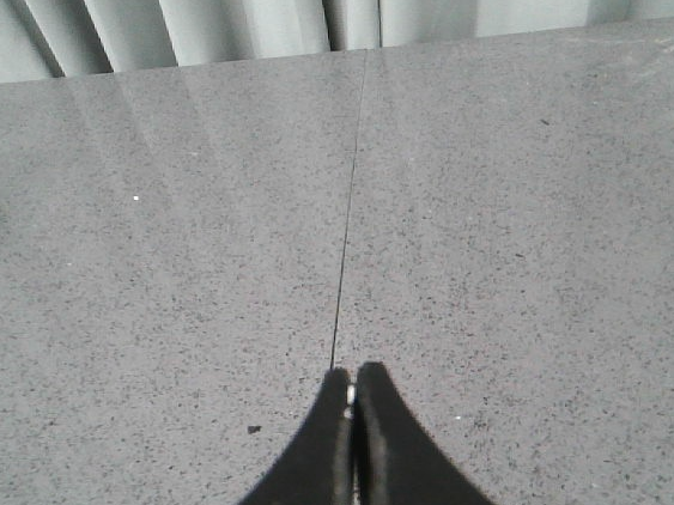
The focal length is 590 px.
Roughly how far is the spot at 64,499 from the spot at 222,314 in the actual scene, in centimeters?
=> roughly 13.9cm
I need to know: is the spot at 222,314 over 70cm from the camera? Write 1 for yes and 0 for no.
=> 0
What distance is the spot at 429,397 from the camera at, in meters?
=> The depth is 0.330m.
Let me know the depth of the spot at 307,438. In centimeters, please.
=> It's roughly 8.6cm from the lens.
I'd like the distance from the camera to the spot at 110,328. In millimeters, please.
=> Close to 408mm.
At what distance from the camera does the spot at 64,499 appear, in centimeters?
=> 31.8cm.
